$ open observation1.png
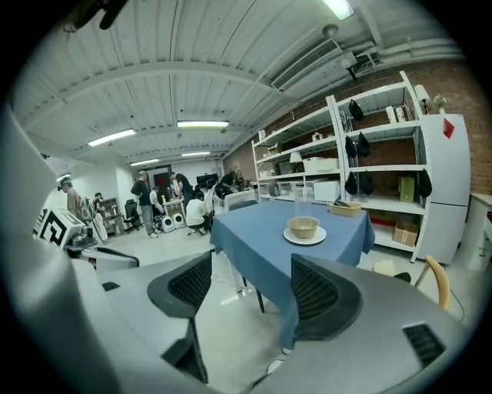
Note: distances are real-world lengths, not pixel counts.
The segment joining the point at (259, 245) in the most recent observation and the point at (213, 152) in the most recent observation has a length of 5450mm.
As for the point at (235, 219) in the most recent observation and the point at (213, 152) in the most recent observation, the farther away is the point at (213, 152) in the most recent observation.
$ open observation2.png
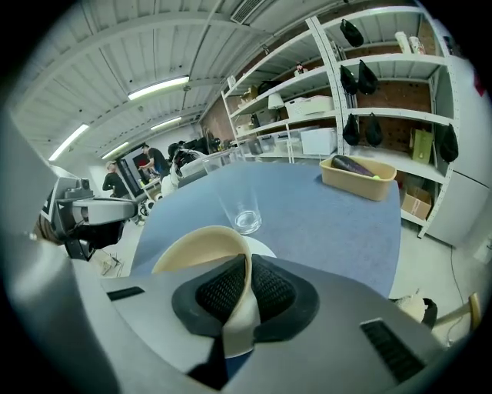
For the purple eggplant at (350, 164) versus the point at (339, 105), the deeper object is the point at (339, 105).
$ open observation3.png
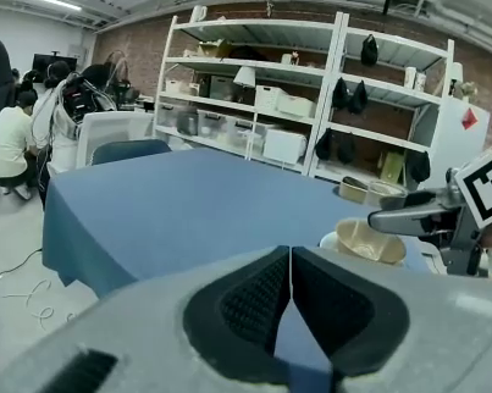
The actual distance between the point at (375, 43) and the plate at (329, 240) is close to 1582mm.
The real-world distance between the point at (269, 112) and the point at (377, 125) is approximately 1260mm.
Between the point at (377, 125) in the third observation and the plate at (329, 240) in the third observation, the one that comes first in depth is the plate at (329, 240) in the third observation.
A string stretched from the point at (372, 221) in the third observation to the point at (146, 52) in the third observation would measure 4292mm.
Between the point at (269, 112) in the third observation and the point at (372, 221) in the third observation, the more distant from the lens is the point at (269, 112) in the third observation.
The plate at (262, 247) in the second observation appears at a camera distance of 142mm.
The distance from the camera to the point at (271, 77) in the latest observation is 1867mm.
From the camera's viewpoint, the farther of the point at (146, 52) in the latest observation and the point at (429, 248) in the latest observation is the point at (146, 52) in the latest observation.
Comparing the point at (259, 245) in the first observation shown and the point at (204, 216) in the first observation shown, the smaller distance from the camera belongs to the point at (259, 245) in the first observation shown.
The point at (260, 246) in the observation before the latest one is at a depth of 144mm.
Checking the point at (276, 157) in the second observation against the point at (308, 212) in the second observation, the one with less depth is the point at (308, 212) in the second observation.
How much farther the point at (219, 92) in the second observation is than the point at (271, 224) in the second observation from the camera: 2419mm.
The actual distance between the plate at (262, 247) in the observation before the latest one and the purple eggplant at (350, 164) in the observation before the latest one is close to 266mm.
